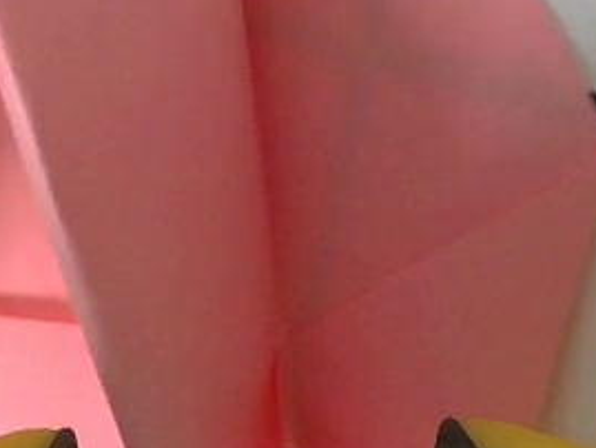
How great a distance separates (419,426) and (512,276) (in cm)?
2.5

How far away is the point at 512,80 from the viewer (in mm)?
104

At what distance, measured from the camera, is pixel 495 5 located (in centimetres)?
10.4

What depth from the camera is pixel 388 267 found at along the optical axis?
118 millimetres

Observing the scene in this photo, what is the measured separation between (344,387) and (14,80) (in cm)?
6.5

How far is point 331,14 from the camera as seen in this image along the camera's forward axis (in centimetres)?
11.8

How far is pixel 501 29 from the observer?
104 mm

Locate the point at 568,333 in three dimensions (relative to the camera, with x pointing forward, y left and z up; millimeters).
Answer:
(104, -31, -12)

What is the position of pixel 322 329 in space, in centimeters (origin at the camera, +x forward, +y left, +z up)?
(12.6, -0.3, -1.5)

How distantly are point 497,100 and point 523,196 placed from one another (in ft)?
0.039

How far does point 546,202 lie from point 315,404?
4.5 centimetres

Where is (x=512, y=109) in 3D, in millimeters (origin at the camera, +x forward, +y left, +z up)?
(105, -25, 14)

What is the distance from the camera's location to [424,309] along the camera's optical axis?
0.116 meters

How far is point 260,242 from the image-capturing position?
126 millimetres

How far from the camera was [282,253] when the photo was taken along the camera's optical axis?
0.128m

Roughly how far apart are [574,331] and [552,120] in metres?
0.024

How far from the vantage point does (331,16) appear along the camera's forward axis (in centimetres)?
11.8
